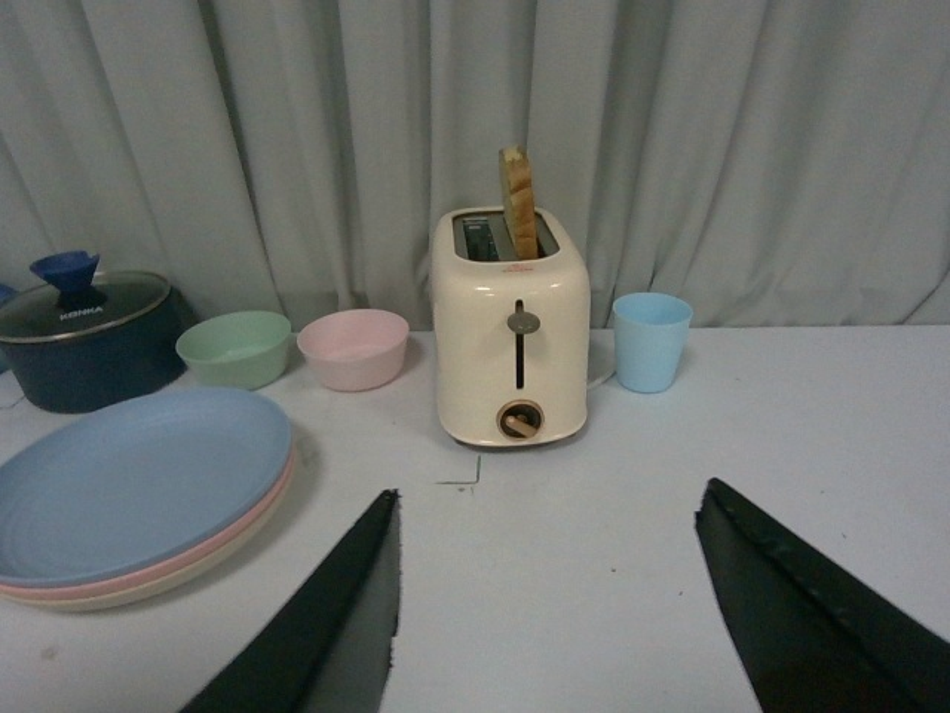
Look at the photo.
Prompt: Suppose you stand behind the camera facing the same way. Which shoulder, right or left, is the blue plate located at (x=129, y=486) farther from?
Response: right

Prompt: In a 1x2 grid whose cells are indexed by decreasing x, which cell contains the blue plate located at (x=129, y=486), column 1 or column 0?
Response: column 1

